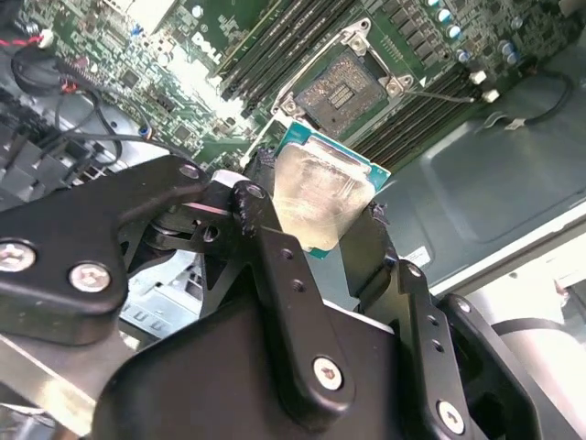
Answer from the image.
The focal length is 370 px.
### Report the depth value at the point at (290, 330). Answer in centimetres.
7 cm.

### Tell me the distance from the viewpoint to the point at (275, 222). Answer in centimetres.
10 cm.

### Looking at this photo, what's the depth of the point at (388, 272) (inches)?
5 in.

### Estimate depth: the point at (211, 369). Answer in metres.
0.06 m.

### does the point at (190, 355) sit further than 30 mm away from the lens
Yes.

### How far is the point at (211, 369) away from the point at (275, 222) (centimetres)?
5 cm.

